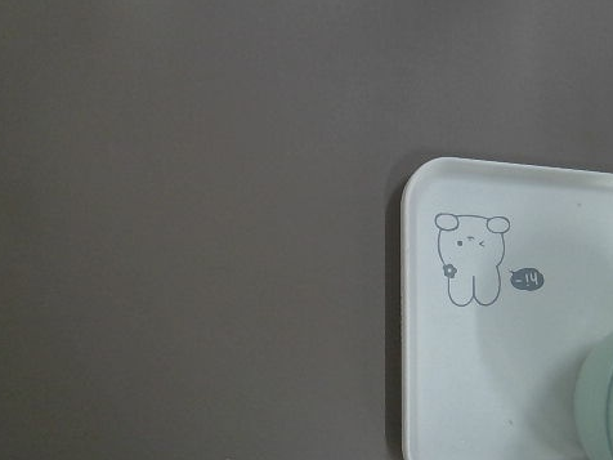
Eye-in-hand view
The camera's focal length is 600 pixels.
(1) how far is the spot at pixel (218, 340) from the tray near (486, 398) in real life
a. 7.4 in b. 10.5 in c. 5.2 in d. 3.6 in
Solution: a
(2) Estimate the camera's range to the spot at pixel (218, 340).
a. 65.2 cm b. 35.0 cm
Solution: b
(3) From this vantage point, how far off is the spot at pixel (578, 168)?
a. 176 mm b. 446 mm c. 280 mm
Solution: b
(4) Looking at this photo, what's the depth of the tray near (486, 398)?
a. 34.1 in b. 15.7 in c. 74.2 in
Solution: b
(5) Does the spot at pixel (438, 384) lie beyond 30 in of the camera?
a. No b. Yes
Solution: a
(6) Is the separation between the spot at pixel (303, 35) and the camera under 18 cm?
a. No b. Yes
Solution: a
